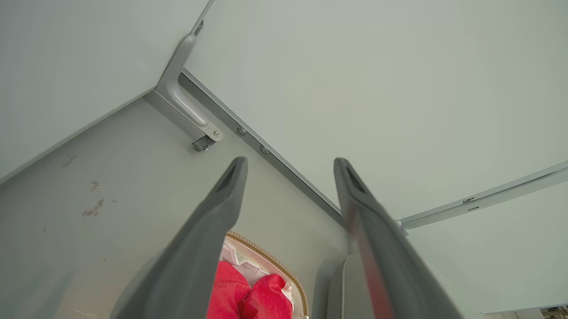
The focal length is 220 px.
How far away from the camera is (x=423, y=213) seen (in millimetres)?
798

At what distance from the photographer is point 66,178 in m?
0.389

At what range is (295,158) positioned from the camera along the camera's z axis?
75.1cm

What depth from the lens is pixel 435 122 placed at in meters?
0.575

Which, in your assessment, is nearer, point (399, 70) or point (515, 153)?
point (399, 70)

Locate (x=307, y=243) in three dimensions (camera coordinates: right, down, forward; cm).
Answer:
(8.0, 32.4, 75.4)

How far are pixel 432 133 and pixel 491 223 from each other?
48.7cm

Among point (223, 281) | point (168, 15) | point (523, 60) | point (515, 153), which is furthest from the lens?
point (515, 153)

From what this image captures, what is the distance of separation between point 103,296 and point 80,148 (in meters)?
0.289

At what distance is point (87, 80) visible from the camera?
11.34 inches

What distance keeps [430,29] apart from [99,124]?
756 millimetres

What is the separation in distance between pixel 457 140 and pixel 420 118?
13.1cm

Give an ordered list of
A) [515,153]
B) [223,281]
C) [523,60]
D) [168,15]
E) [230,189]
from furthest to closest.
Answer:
[515,153]
[523,60]
[223,281]
[168,15]
[230,189]

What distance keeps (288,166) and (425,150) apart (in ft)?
1.418

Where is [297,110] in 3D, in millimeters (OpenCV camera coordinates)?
(36, -120, 639)

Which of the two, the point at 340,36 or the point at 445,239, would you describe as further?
the point at 445,239

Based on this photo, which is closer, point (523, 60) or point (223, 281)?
point (223, 281)

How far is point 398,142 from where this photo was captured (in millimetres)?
635

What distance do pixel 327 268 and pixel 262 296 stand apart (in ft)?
1.394

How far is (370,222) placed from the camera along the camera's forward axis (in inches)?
2.79

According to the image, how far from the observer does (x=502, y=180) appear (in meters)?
0.646

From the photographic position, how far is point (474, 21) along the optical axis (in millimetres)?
419

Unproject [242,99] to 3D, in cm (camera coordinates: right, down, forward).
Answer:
(-12.9, -15.7, 65.2)
